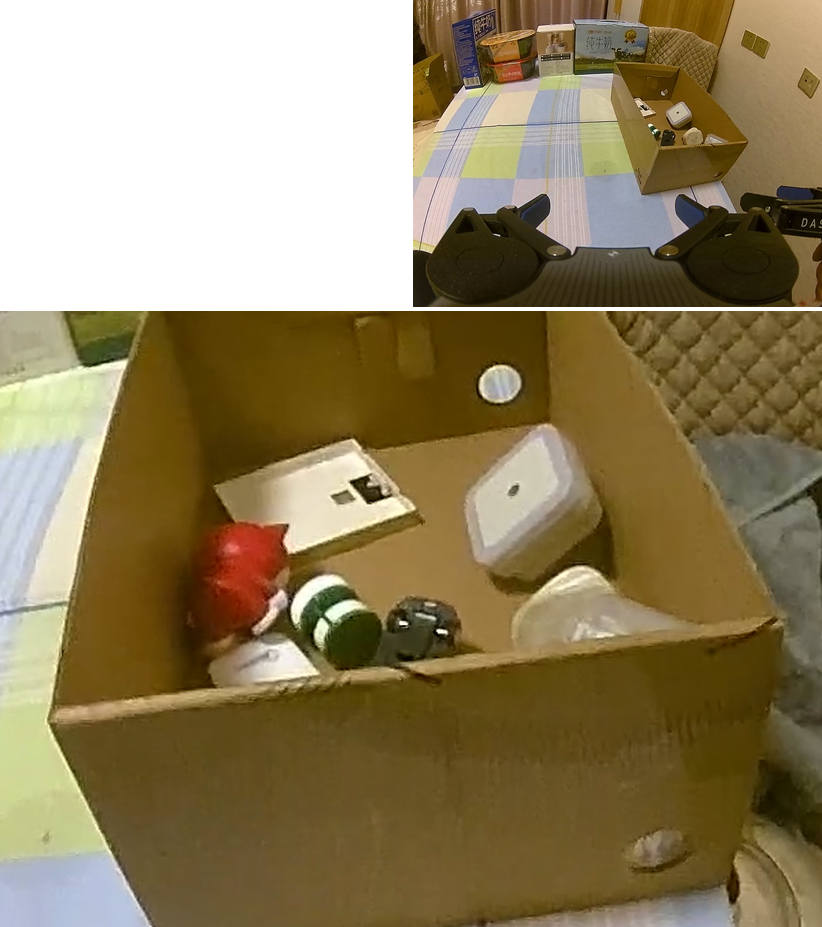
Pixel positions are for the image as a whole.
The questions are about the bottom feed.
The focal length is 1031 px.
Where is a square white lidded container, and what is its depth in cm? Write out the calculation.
Pixel: (530, 499)
Endpoints: (477, 562), (580, 459)
Apparent size = sqrt((580 - 477)^2 + (562 - 459)^2) = 146 px
Physical size ≈ 6.9 cm
Depth = focal length * physical size / apparent size = 1031 * 6.9 / 146 = 48.7 cm
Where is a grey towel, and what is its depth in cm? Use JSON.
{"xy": [812, 606], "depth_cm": 78.3}
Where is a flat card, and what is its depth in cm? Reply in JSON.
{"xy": [319, 491], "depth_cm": 56.3}
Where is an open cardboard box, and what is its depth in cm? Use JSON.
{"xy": [415, 796], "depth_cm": 31.0}
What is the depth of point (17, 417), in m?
0.69
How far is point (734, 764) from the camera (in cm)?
30.6
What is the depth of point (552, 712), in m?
0.29
